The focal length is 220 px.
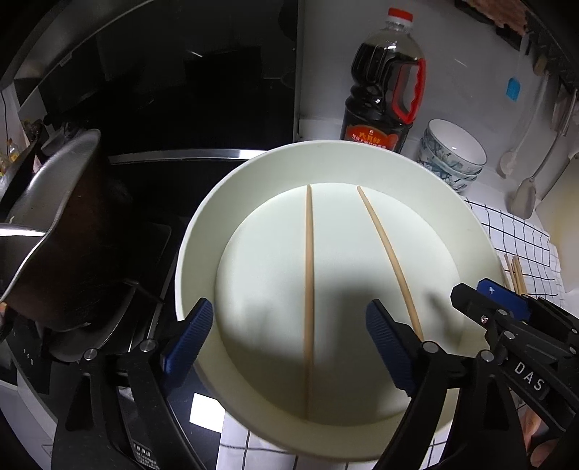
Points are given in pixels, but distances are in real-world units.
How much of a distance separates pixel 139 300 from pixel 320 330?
6.66 inches

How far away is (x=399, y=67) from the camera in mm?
174

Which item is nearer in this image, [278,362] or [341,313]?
[278,362]

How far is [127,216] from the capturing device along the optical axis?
16.2cm

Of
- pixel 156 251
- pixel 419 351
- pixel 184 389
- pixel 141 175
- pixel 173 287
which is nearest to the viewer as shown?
pixel 419 351

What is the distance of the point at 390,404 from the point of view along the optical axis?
13.5 cm

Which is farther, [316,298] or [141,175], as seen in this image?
[141,175]

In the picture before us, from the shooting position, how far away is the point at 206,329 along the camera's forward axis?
100 mm

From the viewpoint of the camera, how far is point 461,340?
0.16 m

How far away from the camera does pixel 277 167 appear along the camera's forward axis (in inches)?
8.89

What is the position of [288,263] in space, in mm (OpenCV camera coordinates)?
(-1, 20, 207)

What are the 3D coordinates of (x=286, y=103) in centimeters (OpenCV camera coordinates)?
(-0.5, -18.9, 26.0)

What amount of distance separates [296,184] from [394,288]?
0.16 meters

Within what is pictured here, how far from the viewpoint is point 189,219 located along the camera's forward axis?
0.26 m

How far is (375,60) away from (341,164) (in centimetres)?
14.2

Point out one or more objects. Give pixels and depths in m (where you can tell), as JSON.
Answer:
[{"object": "metal pan", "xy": [54, 224]}, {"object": "white plate", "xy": [203, 231], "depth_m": 0.172}, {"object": "dark soy sauce bottle", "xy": [384, 90], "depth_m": 0.206}]

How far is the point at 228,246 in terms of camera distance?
0.21 m

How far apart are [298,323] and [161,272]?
160mm
